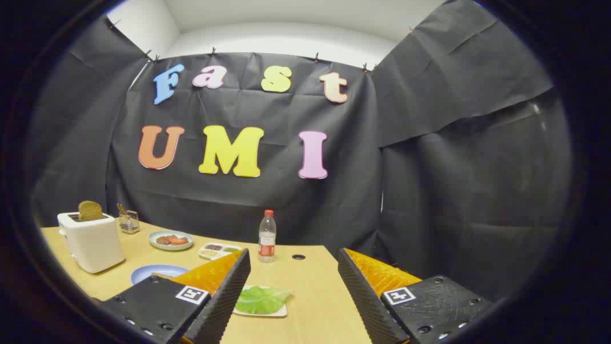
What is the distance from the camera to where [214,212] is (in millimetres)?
903

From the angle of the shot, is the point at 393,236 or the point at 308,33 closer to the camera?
the point at 393,236

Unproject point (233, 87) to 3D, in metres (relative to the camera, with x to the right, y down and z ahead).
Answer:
(-0.469, -0.638, 1.020)

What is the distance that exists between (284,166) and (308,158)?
0.482 feet

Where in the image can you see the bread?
(89, 211)

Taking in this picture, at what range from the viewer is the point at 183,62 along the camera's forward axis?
920mm

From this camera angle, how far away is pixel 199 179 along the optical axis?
91.4cm

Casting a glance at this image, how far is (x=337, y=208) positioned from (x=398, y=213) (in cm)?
36.3

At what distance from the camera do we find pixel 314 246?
77.8 cm

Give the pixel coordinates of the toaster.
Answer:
[93, 243]

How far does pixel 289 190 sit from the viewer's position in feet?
3.356

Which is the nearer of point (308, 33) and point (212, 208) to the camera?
point (212, 208)

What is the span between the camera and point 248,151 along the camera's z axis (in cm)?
101.1

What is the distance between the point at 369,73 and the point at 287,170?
1103 millimetres

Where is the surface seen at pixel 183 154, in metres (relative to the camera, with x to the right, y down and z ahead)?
(-0.719, -0.118, 0.908)

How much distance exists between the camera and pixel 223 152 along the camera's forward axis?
3.201 ft

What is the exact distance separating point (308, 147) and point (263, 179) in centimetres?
33.6

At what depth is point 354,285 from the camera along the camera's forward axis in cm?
9.8

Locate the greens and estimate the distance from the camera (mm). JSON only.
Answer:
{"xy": [261, 299], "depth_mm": 319}

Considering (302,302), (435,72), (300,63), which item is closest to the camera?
(302,302)
